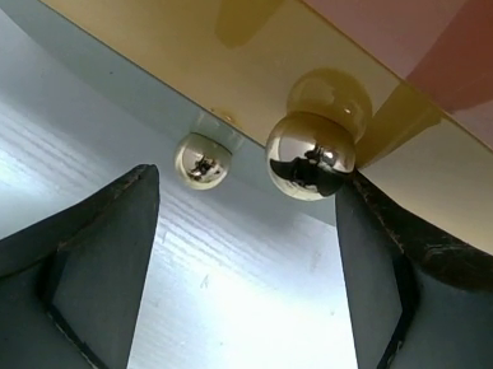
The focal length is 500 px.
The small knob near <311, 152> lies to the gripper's right.
